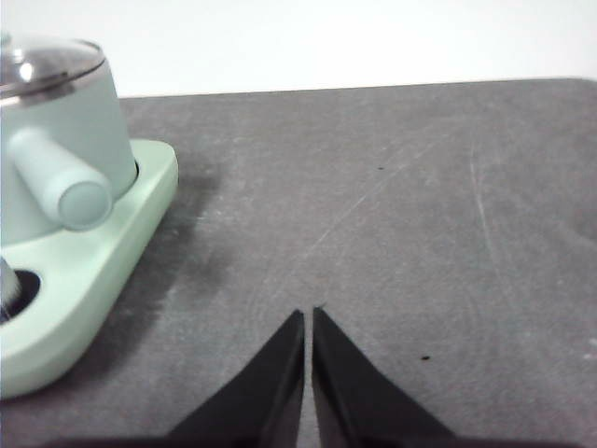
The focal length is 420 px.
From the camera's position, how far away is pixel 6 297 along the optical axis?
0.22 metres

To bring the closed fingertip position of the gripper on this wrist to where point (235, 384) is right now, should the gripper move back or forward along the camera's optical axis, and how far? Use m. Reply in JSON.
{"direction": "back", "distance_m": 0.041}

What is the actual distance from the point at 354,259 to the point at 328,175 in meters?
0.14

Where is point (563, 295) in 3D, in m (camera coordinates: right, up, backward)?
(0.171, -0.048, -0.281)

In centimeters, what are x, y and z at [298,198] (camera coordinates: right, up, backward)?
(-0.7, 2.3, -40.3)

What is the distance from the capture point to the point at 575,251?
317 mm

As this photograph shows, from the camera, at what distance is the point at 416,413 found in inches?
2.84

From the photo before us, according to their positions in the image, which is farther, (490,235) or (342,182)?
(342,182)

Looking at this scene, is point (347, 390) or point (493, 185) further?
point (493, 185)

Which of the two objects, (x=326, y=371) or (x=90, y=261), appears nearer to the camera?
(x=326, y=371)

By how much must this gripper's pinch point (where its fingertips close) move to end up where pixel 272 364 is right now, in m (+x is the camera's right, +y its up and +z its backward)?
(-0.008, 0.000, 0.034)

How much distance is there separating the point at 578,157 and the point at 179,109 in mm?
522

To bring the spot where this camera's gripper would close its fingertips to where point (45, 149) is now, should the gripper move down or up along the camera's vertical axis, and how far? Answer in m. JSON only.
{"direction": "up", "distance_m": 0.068}

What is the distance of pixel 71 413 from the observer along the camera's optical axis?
22.8 cm

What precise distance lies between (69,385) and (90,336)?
0.03m

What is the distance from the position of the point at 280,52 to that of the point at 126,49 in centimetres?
23.9

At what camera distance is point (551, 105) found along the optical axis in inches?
22.35

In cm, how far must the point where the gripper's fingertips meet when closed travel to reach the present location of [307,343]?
14.0

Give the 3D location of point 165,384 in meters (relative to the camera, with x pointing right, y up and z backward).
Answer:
(-0.080, -0.092, -0.240)

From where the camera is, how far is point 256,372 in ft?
0.28

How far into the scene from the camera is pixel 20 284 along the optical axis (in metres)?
0.23

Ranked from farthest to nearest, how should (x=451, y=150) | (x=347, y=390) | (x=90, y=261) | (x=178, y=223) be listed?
(x=451, y=150)
(x=178, y=223)
(x=90, y=261)
(x=347, y=390)

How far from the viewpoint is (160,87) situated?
0.69m

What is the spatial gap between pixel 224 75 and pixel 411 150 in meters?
0.35

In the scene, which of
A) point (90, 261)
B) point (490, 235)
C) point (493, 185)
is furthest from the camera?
point (493, 185)

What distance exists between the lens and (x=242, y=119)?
0.59 meters

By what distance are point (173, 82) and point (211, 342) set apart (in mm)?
538
